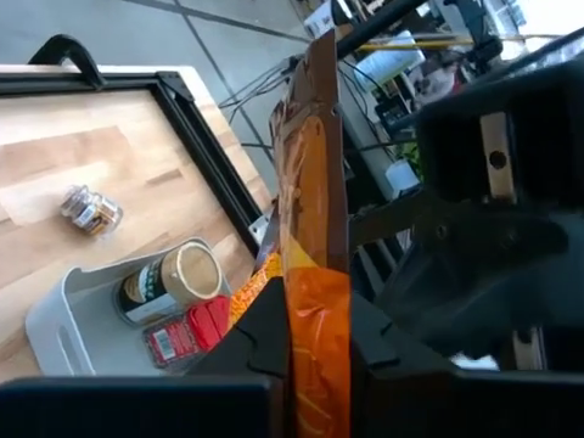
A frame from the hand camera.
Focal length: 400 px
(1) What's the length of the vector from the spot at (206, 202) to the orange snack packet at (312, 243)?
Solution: ~569 mm.
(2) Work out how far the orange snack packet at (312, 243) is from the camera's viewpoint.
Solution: ~75 mm.
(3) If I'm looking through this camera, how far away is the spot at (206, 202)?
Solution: ~624 mm.
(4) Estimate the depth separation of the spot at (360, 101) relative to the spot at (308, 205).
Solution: ~1147 mm.
